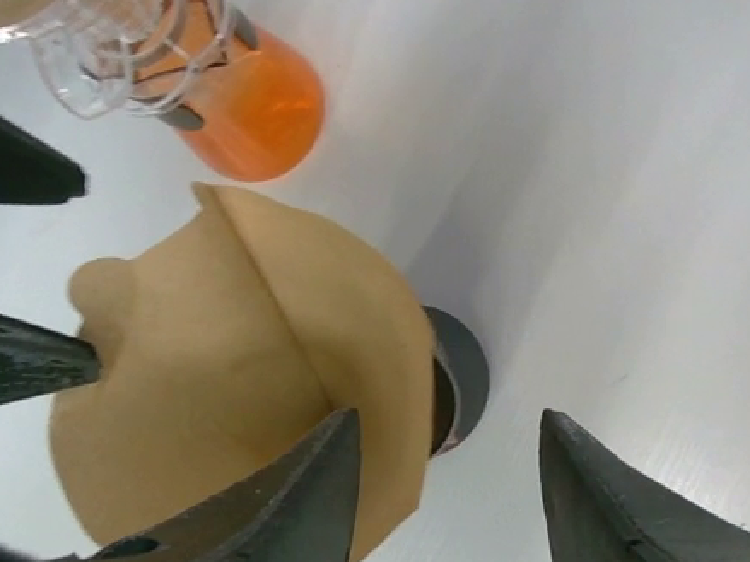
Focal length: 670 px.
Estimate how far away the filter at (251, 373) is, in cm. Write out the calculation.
True span ≈ 9.3 cm
Edge pixels: (100, 359), (434, 390)
Apparent span = √((434 - 100)² + (390 - 359)²) = 335 px
Depth = focal length · true span / apparent span = 670 · 9.3 / 335 = 18.6 cm
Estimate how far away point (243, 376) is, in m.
0.193
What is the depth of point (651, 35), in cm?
38.3
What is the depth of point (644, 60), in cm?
38.3
